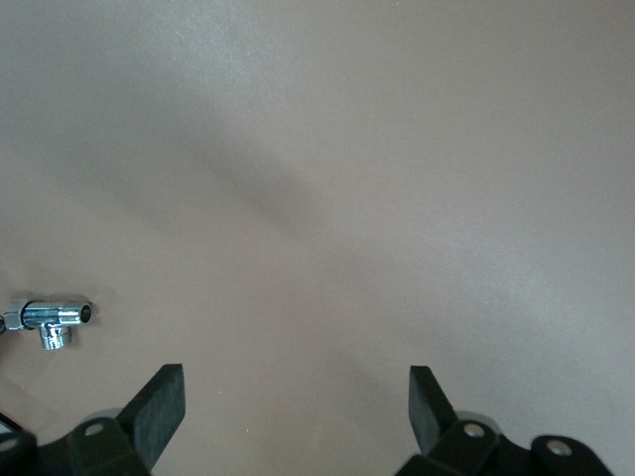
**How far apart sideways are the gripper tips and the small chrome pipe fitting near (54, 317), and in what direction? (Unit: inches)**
For the small chrome pipe fitting near (54, 317): 7.8 in to the left.

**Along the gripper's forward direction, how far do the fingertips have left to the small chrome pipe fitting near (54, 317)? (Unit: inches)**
5.2 in more.

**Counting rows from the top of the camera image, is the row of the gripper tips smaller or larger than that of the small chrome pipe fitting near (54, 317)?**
The row number is larger for the gripper tips.

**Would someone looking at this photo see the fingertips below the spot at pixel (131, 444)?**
No.

